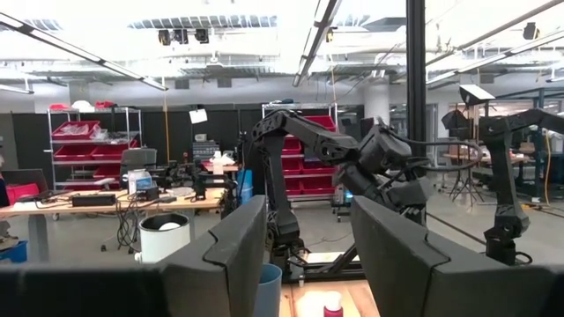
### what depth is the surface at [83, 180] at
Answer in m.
It's about 4.366 m away.

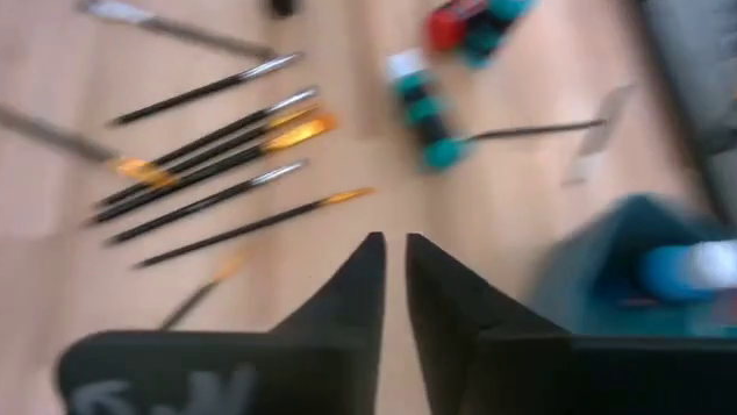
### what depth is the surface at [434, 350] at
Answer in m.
It's about 0.078 m away.

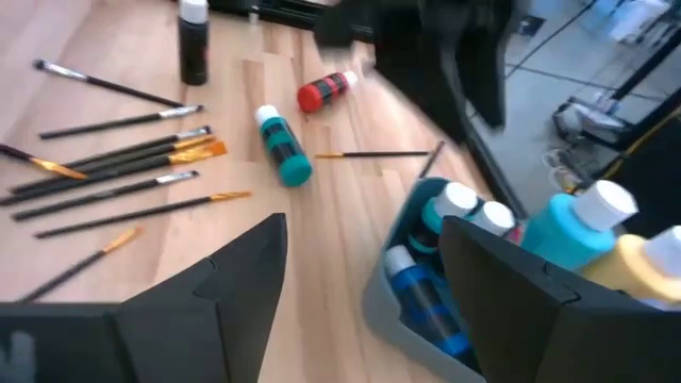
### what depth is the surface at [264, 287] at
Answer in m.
It's about 0.084 m away.

